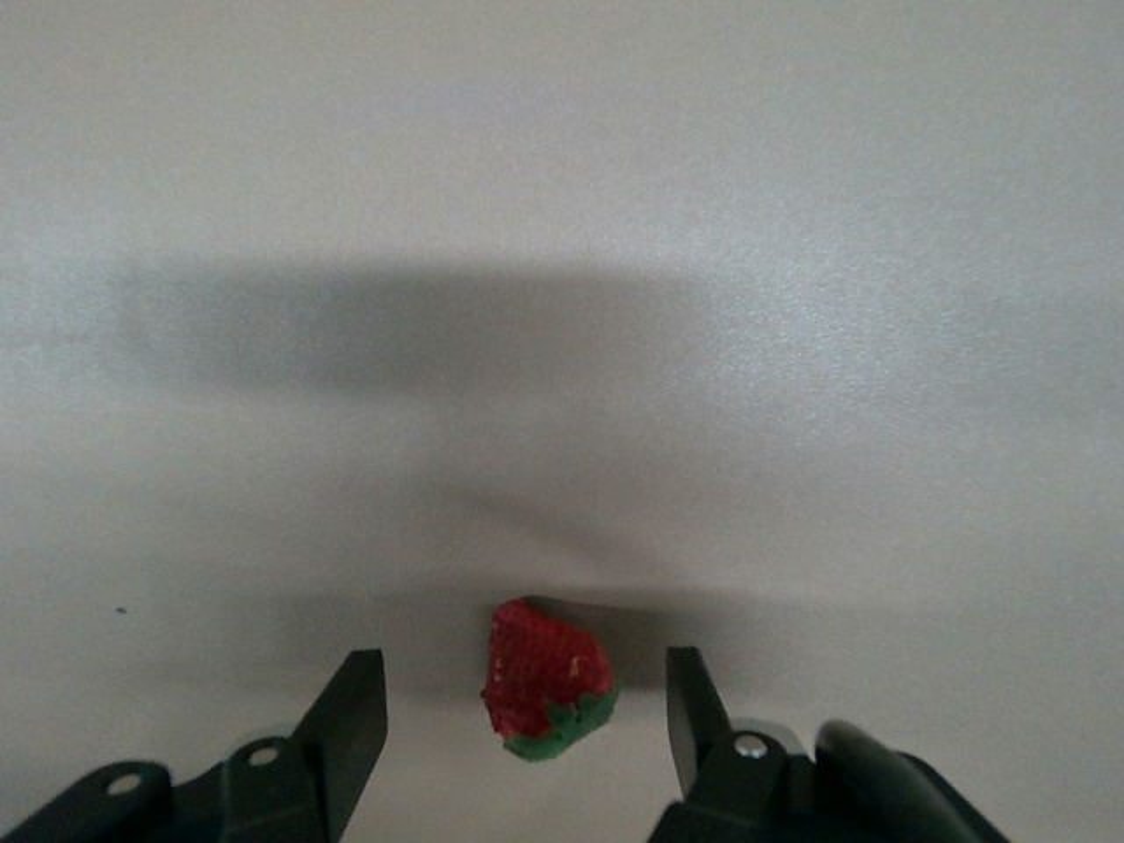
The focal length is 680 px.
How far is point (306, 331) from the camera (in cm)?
17.1
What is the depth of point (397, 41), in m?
0.160
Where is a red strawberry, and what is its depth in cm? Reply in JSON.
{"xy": [548, 694], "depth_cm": 15.5}
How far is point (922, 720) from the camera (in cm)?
17.6
